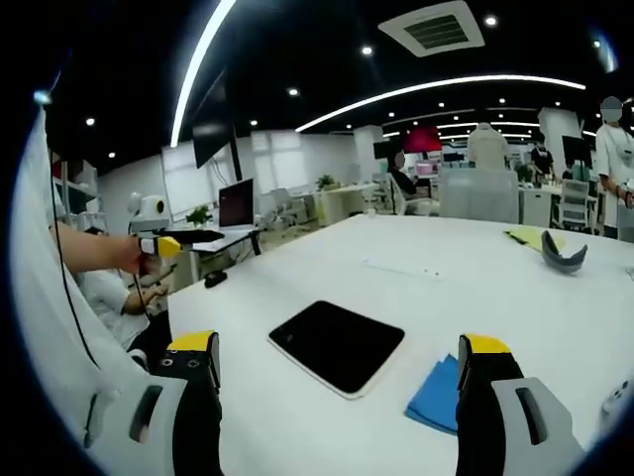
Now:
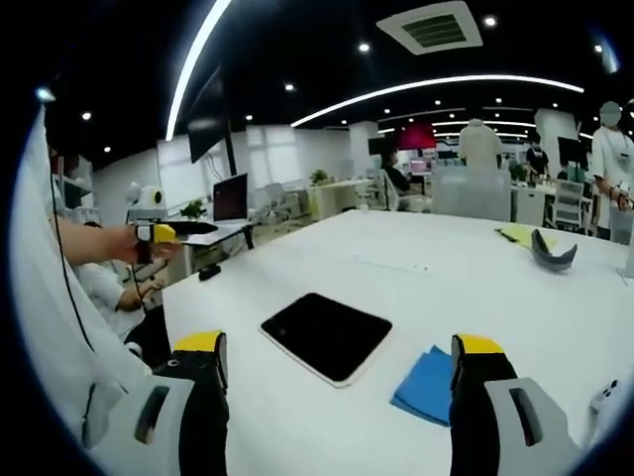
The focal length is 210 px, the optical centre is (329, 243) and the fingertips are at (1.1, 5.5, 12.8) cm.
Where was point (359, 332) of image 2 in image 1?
[370, 342]
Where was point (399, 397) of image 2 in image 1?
[413, 408]
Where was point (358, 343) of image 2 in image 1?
[369, 353]
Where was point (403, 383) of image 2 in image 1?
[418, 394]
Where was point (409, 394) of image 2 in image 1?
[423, 405]
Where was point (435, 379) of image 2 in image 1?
[448, 388]
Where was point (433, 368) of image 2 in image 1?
[447, 377]
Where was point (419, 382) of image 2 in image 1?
[433, 392]
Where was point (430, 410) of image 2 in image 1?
[442, 421]
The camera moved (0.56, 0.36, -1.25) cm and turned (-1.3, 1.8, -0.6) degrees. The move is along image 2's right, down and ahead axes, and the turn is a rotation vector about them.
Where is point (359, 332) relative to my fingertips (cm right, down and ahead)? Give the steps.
Match in image 1: (370, 342)
Lens distortion: small
Without the rotation = (370, 342) rotated by (1.3, -1.8, 0.6) degrees = (362, 336)
Shift in y = 336 - 332 = 4 px, too small to triangulate
Estimated depth: about 34.5 cm
Right of the camera: about 5.2 cm
Down from the camera: about 15.9 cm
Offset = (right, down, depth) - fingertips = (5.2, 15.9, 34.5) - (1.1, 5.5, 12.8) = (4.1, 10.4, 21.7) cm
Between the fingers? no
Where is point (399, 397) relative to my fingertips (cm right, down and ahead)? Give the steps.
Match in image 1: (413, 408)
Lens distortion: too large to triangulate
Estimated depth: about 20.0 cm
Right of the camera: about 8.8 cm
Down from the camera: about 19.4 cm
Offset = (right, down, depth) - fingertips = (8.8, 19.4, 20.0) - (1.1, 5.5, 12.8) = (7.7, 13.9, 7.2) cm
Between the fingers? no
